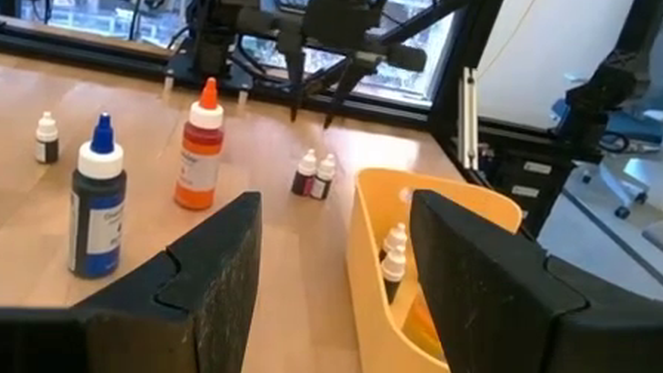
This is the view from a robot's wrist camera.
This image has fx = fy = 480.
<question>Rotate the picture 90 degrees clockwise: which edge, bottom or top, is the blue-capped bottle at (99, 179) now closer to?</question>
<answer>Top.</answer>
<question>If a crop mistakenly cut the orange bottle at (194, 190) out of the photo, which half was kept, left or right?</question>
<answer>Right.</answer>
